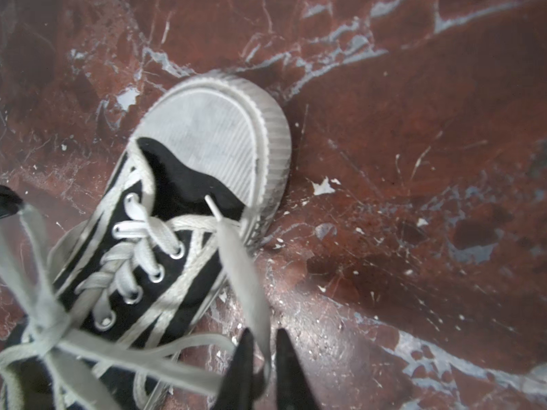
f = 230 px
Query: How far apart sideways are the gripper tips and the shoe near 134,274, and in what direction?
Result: 0.061 m left.
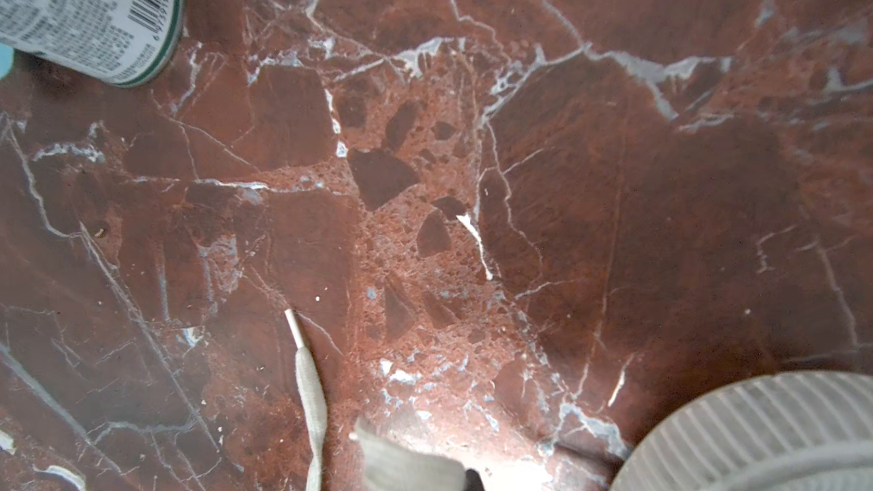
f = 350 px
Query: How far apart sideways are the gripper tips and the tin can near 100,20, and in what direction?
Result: 0.142 m left.
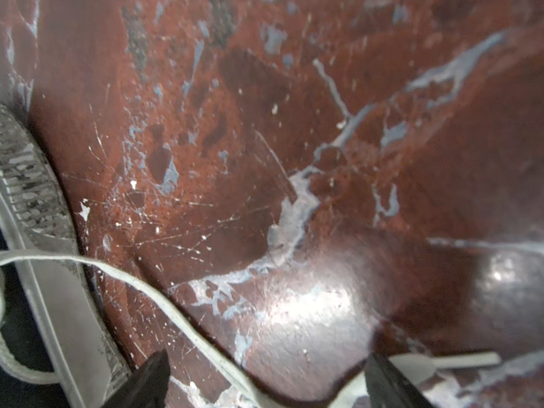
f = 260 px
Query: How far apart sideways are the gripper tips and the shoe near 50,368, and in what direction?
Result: 0.119 m left.
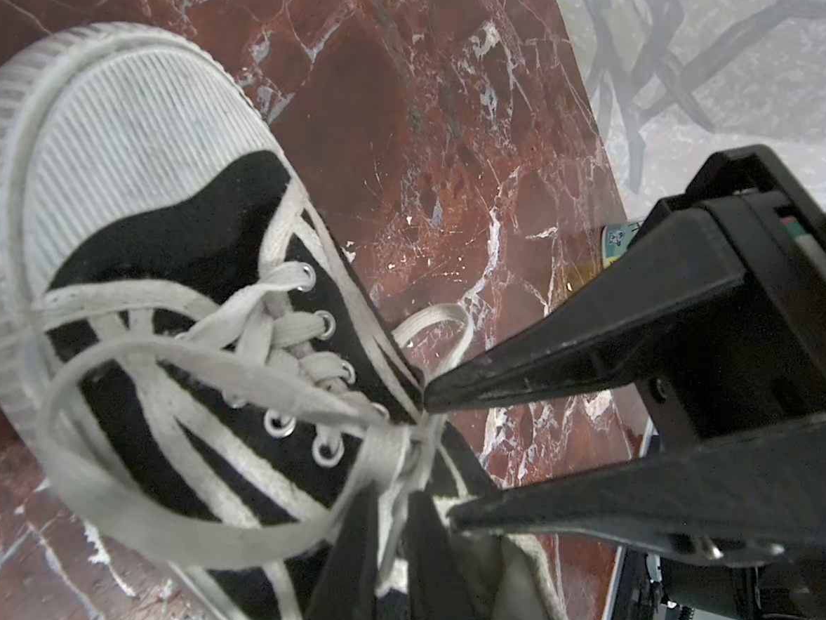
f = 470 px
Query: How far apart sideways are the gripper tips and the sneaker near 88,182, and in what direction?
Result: 0.069 m left.
